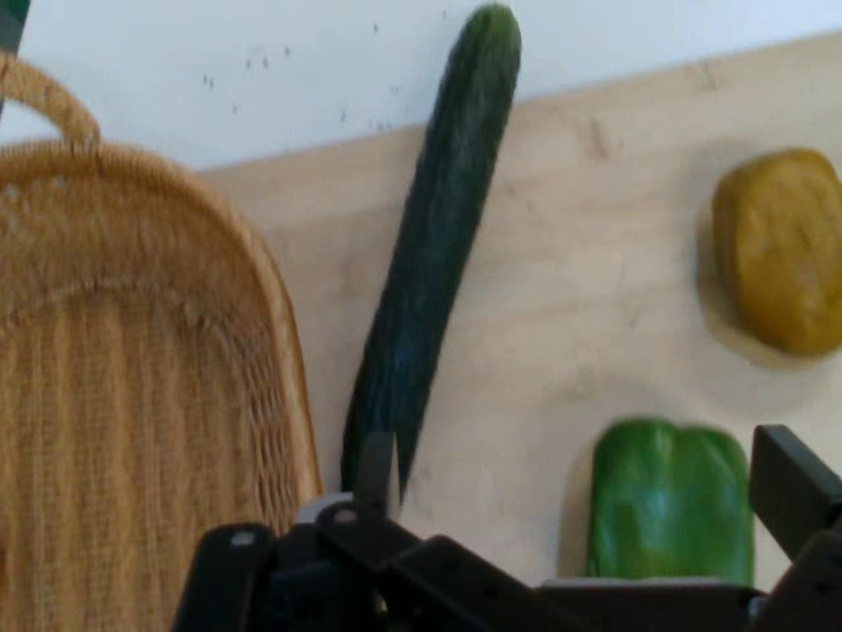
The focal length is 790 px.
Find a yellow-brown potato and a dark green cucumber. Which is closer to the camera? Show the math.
Yellow-brown potato: at (780, 250), depth: about 35.2 cm
Dark green cucumber: at (436, 263), depth: about 38.9 cm
Compare the depths: 35.2 < 38.9
Answer: yellow-brown potato
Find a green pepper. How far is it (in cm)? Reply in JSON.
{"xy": [668, 502], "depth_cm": 33.1}
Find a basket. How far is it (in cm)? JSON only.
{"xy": [132, 395], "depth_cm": 42.2}
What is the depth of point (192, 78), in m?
0.509
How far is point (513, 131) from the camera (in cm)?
44.3
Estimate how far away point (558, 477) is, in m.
0.379
